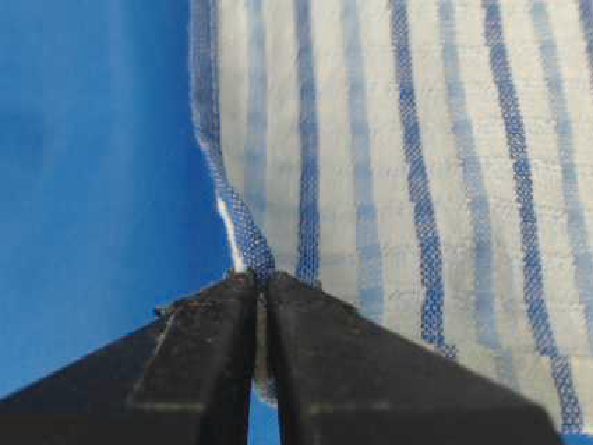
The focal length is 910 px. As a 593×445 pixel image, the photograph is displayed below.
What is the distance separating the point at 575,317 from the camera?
0.235m

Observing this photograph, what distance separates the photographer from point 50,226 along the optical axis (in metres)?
0.267

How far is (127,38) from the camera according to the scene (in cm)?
27.8

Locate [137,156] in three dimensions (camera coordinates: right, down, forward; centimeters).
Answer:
(-4.7, -1.9, 26.8)

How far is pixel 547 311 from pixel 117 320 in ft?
0.389

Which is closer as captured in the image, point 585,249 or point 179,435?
point 179,435

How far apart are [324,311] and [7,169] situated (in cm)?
17.6

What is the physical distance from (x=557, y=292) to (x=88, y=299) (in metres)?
0.130

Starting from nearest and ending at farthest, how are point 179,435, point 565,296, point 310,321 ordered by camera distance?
point 179,435
point 310,321
point 565,296

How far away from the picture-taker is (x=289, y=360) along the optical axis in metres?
0.109

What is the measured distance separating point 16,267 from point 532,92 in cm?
15.6

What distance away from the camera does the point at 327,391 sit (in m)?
0.094

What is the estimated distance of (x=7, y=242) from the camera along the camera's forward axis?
26.8 cm

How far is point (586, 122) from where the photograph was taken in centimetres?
25.0

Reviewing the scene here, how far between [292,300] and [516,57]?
0.149m

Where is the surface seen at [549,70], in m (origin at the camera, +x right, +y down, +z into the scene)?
(0.069, -0.042, 0.254)

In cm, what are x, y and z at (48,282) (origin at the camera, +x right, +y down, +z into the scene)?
(-7.3, 1.8, 26.4)

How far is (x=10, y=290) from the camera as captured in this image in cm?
26.5

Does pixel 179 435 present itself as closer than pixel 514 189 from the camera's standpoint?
Yes

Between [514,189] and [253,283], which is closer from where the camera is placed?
[253,283]

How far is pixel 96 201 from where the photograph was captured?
0.875 feet

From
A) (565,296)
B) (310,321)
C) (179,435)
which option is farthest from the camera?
(565,296)
